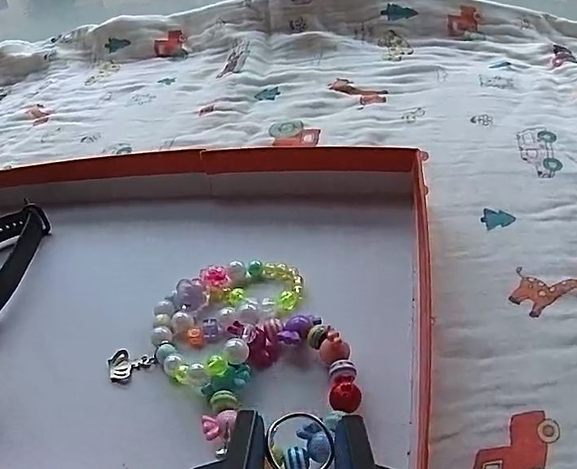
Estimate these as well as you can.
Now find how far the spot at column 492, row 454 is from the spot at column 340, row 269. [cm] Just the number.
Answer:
10.8
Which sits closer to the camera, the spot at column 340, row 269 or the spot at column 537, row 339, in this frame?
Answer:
spot at column 537, row 339
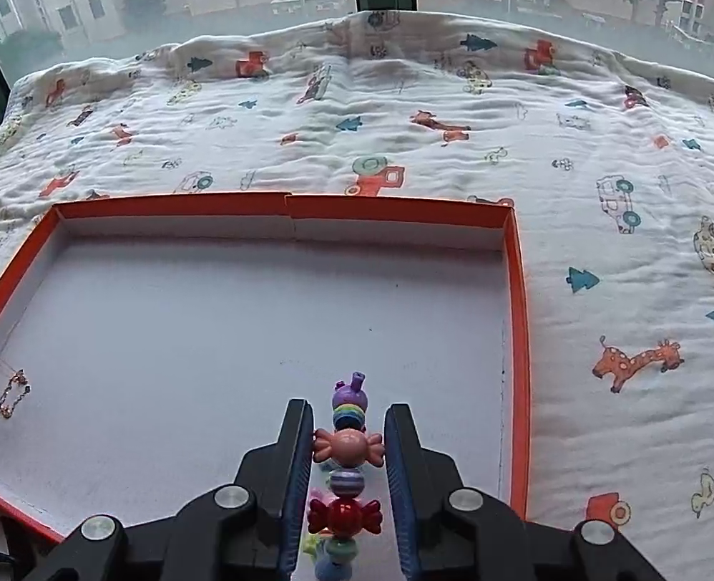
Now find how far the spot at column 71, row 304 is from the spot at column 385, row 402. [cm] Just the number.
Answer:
20.1
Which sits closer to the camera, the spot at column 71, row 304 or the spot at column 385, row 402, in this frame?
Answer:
spot at column 385, row 402
